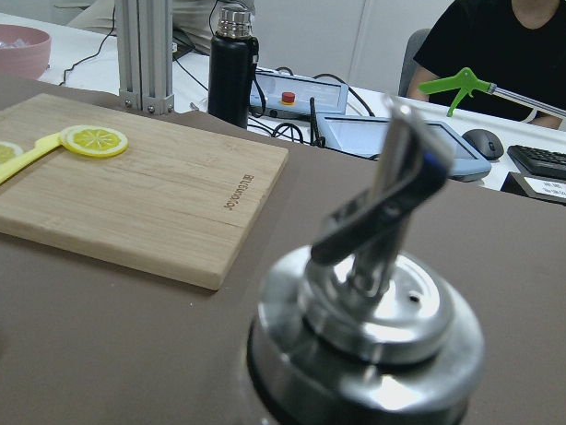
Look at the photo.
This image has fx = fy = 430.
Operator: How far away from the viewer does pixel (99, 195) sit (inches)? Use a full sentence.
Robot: From where the picture was taken, pixel (99, 195) is about 14.8 inches away.
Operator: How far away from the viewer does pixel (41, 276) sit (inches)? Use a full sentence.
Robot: From where the picture was taken, pixel (41, 276) is about 12.3 inches away.
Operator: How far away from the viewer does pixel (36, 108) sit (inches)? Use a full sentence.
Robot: From where the picture was taken, pixel (36, 108) is about 20.0 inches away.
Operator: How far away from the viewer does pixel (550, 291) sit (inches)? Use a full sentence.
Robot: From where the picture was taken, pixel (550, 291) is about 14.8 inches away.
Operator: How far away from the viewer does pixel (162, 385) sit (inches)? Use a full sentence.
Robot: From where the picture was taken, pixel (162, 385) is about 9.9 inches away.
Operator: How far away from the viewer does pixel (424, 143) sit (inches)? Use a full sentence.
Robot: From where the picture was taken, pixel (424, 143) is about 2.9 inches away.
